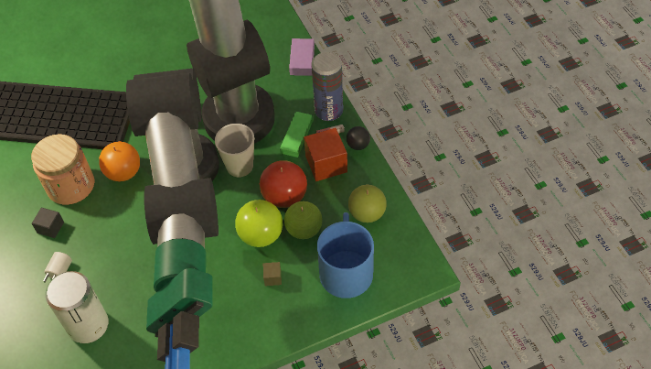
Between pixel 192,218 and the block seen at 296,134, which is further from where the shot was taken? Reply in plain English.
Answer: The block seen at 296,134 is deeper.
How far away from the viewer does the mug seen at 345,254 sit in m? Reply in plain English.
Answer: Maybe 1.44 m.
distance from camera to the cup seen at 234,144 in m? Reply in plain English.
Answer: Roughly 1.54 m.
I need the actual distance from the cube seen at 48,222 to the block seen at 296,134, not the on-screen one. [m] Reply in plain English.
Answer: Roughly 0.45 m.
